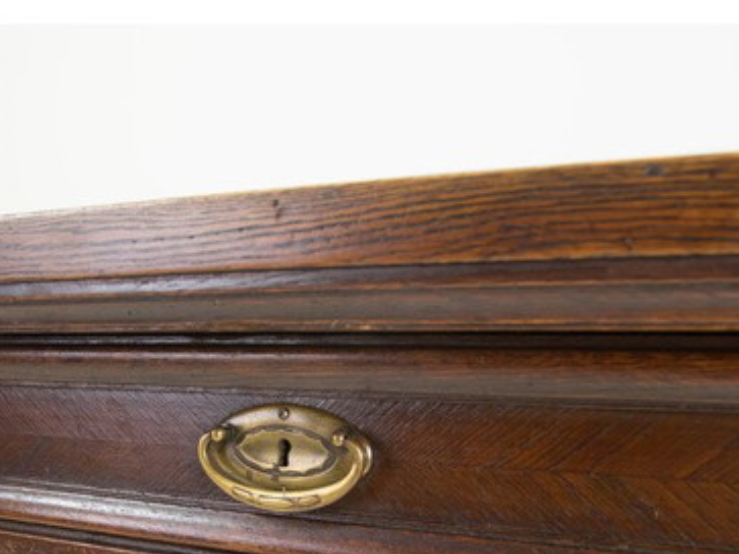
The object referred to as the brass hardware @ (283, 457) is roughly 8.5 cm long.
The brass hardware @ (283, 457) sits 47.0 cm from the camera.
